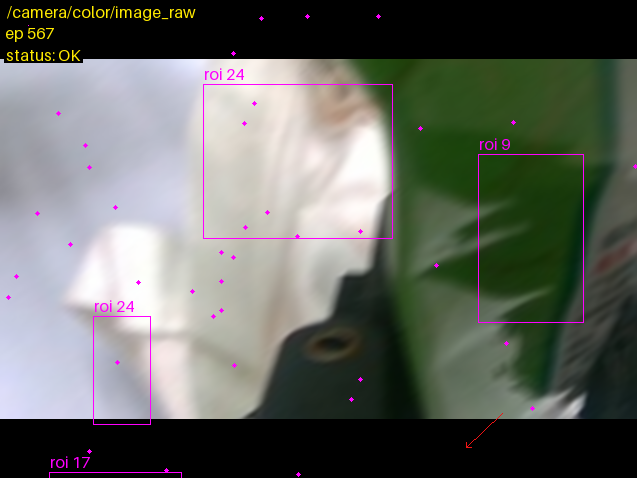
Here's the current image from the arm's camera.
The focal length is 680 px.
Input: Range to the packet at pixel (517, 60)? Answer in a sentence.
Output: It's about 4.8 cm away.
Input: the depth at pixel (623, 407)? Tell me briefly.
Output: Somewhere near 7.6 cm.
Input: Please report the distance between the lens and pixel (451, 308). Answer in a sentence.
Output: I'd say 6.5 cm.
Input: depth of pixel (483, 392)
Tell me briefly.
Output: Looks like 7.2 cm.
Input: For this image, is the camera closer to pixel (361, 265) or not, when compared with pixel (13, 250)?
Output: yes
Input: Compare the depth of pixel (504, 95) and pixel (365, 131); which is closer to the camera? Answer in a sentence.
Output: That's pixel (504, 95).
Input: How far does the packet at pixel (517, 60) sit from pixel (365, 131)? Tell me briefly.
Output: ~19.3 cm
